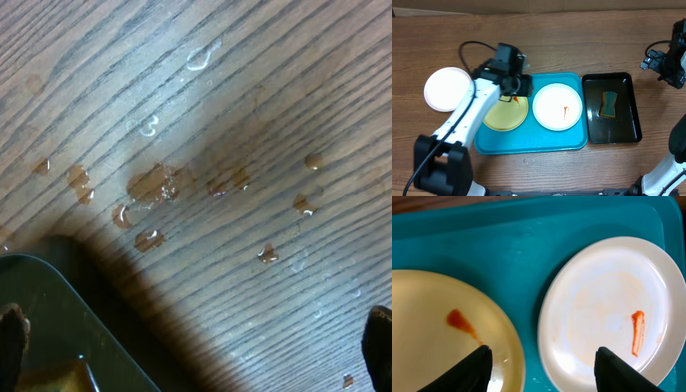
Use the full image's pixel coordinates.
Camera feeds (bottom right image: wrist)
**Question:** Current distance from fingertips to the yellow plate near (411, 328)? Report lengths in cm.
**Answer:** 13.8

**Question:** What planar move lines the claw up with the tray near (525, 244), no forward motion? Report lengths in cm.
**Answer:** 1.8 to the left, then 2.5 up

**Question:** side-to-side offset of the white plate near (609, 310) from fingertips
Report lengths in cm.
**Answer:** 7.6 to the right

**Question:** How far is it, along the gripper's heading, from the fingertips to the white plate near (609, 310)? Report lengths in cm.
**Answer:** 11.7

